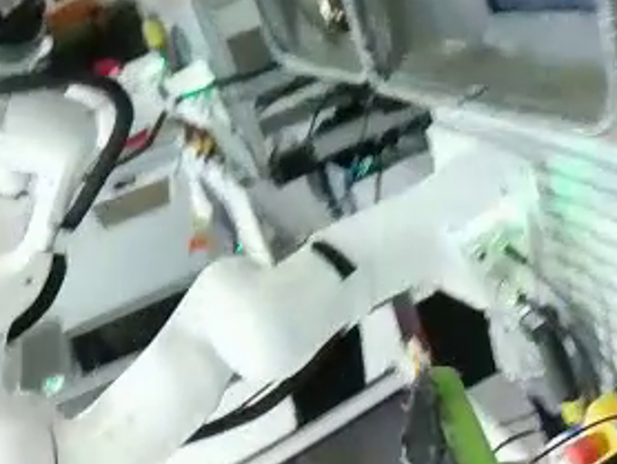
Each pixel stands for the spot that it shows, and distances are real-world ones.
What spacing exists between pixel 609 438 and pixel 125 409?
0.535 m

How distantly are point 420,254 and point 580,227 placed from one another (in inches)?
7.35

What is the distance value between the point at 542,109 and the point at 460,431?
0.860 ft

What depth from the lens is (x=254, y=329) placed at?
0.860 m

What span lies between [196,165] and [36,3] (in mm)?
1750

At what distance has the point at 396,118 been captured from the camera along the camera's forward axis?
232.9 centimetres

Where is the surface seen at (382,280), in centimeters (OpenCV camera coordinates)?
(8.5, 5.5, 91.0)

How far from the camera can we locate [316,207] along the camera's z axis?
2.467 metres

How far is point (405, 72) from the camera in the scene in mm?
529

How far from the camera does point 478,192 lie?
3.008ft

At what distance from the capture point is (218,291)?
2.880 feet

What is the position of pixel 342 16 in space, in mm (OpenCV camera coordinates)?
(37, -206, 758)

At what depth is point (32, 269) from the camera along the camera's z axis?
877 millimetres

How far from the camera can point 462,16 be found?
53.5 cm

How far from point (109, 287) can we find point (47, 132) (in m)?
4.649

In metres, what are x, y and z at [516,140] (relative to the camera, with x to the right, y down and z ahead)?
(0.236, -0.099, 0.885)

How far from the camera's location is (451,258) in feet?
3.040

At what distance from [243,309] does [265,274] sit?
0.051 m
